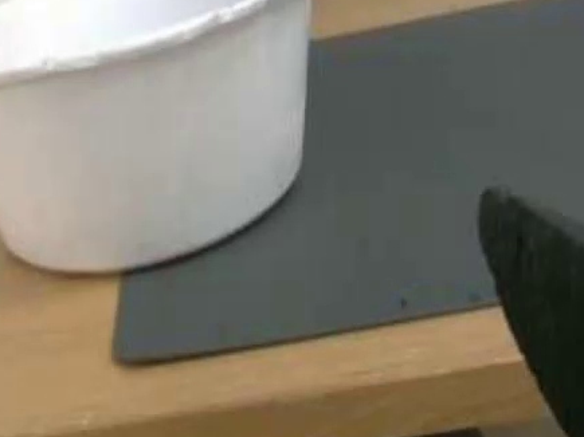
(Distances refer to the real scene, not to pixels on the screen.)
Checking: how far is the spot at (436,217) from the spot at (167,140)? 14.0 cm
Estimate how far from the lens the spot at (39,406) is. 26.1 cm
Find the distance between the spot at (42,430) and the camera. 25.1 cm
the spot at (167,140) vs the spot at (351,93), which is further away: the spot at (351,93)
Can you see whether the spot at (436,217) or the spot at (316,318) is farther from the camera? the spot at (436,217)
